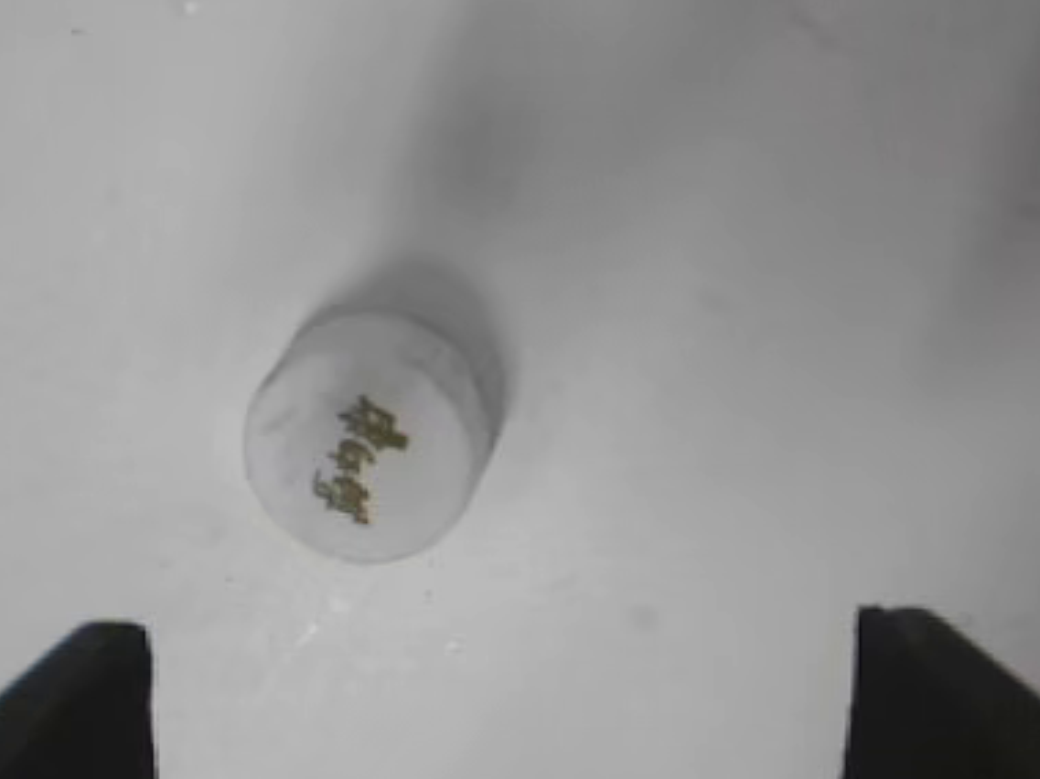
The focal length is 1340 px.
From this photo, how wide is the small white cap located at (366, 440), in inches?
1.1 inches

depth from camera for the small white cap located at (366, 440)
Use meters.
0.162 meters

